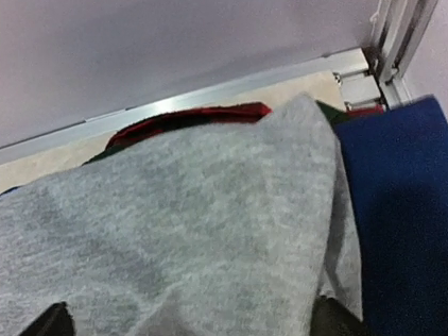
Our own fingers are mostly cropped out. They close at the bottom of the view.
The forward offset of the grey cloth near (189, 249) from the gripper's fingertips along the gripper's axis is 4.1cm.
